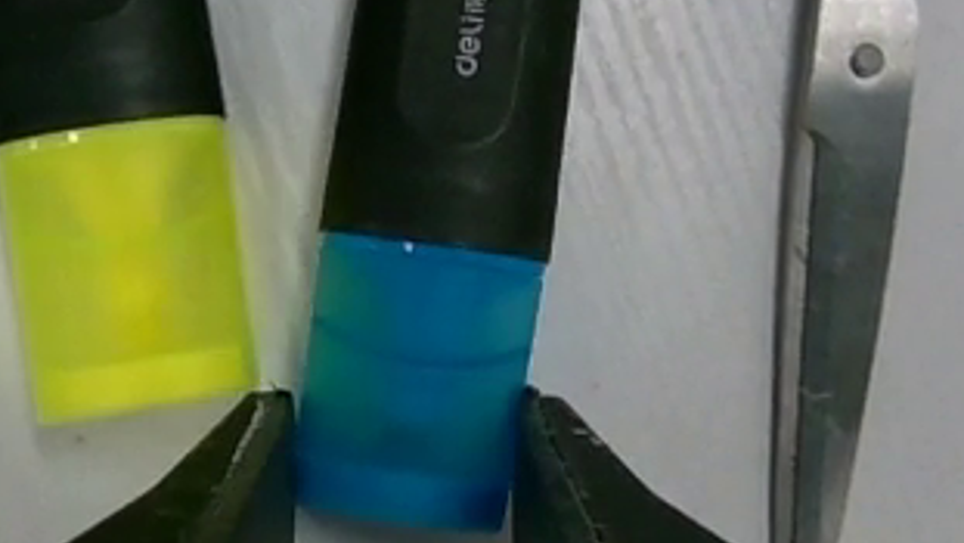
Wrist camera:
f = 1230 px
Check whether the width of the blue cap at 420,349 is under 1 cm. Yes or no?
no
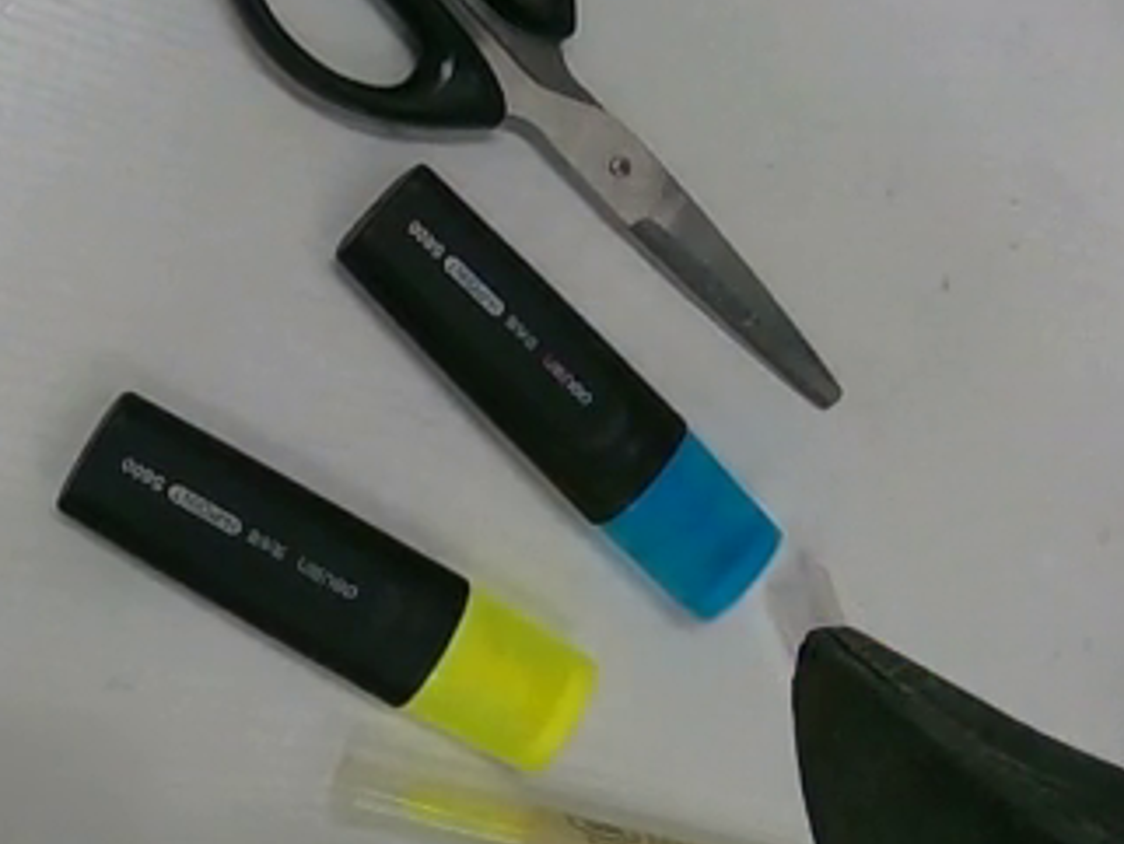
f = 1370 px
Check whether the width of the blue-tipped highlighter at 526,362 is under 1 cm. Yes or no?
no
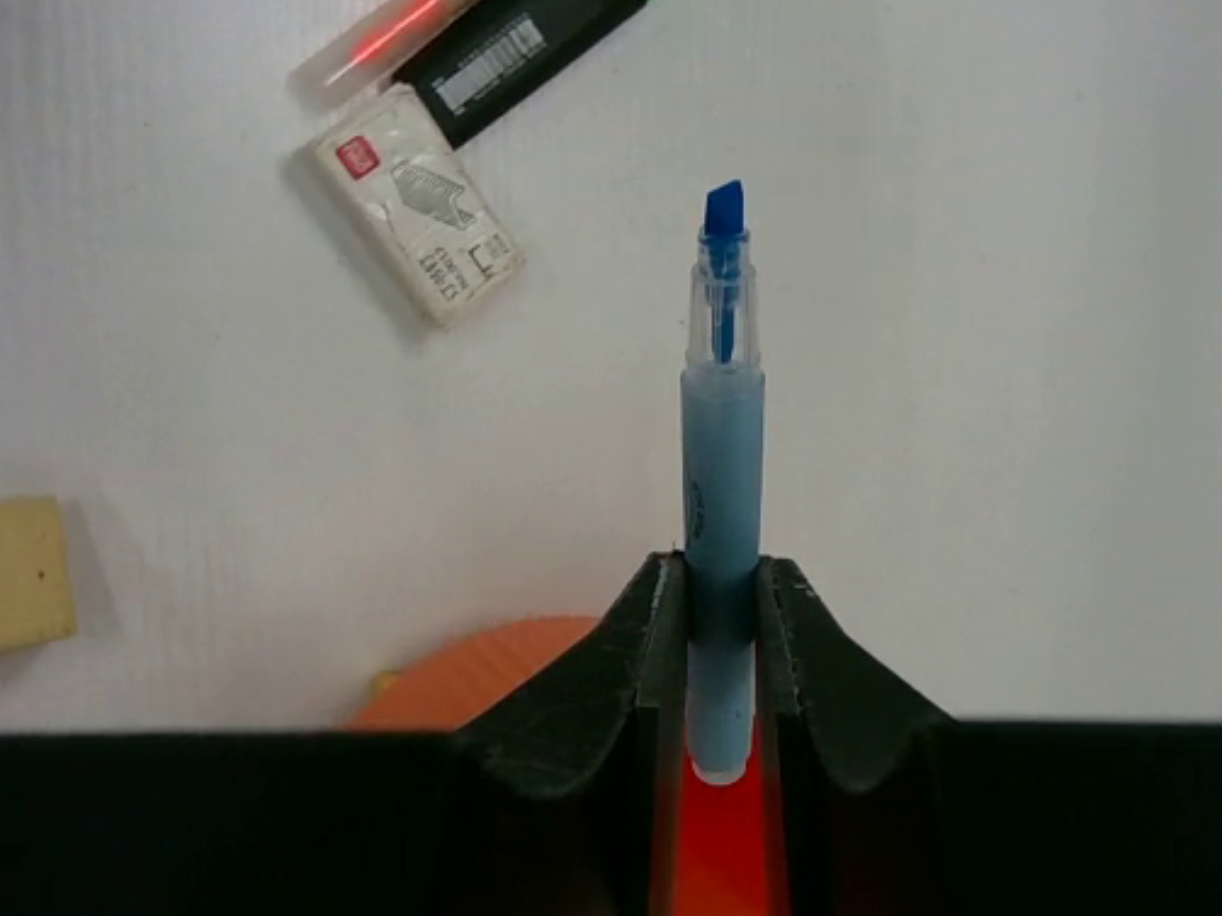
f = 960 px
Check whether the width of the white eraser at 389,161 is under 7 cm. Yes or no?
yes
